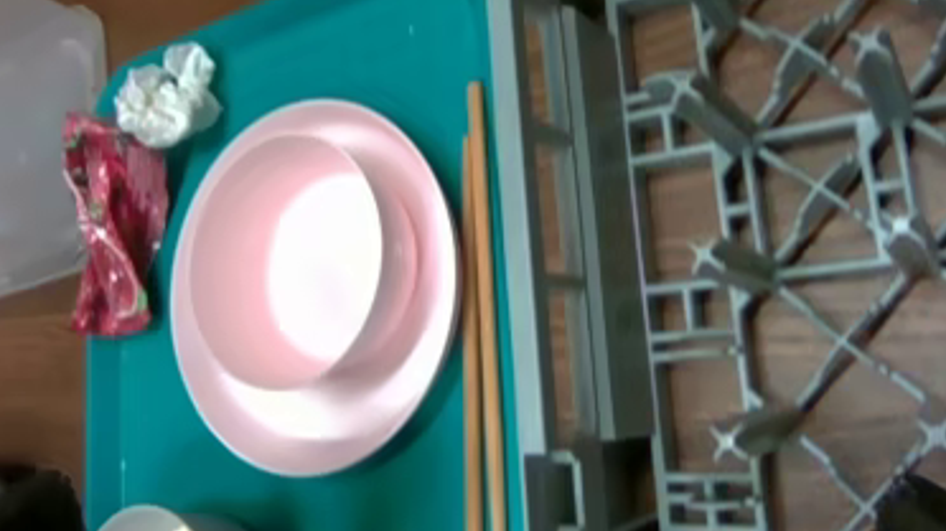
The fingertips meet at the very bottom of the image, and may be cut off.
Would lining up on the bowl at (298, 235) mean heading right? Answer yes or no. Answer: no
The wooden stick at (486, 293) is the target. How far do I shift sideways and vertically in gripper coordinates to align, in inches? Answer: right 0.1 inches, down 4.5 inches
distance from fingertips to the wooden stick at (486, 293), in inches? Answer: 10.8 inches
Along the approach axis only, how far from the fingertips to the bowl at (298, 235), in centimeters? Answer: 32.0 centimeters
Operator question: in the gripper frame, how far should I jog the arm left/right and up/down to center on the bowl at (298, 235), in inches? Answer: left 3.8 inches, down 4.7 inches
